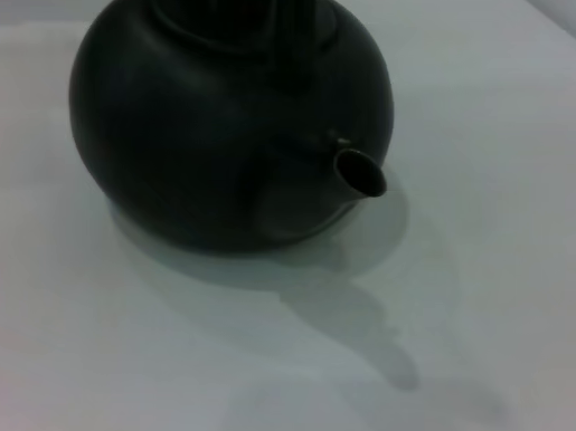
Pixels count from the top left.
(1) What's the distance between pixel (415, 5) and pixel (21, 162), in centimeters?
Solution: About 31.2cm.
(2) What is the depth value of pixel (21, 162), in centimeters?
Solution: It's about 30.9cm away.
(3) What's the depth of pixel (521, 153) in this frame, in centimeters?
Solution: Pixel (521, 153) sits about 36.8cm away.
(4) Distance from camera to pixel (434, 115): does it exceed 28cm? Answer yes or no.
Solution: Yes.
